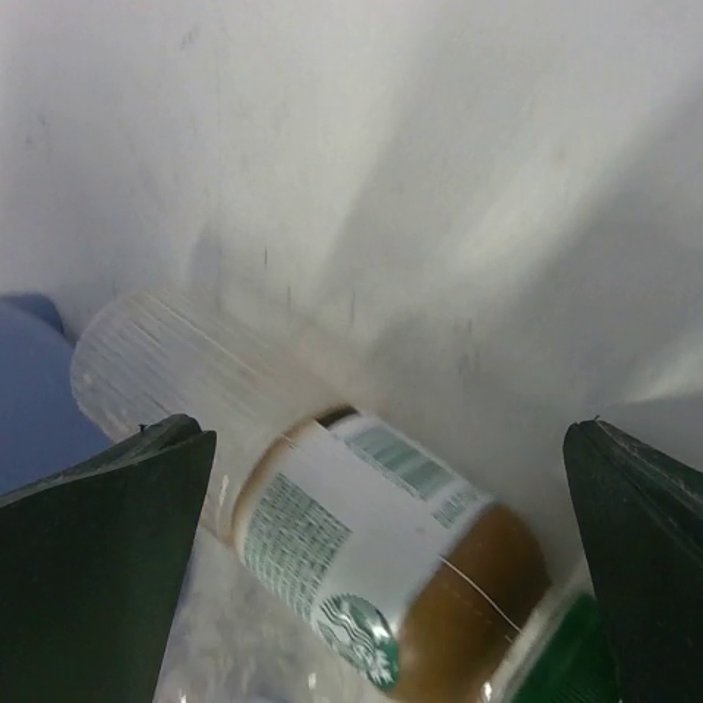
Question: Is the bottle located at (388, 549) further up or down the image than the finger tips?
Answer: down

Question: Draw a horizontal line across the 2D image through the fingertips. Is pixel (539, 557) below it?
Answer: yes

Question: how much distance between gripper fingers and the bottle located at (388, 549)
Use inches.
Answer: 1.1

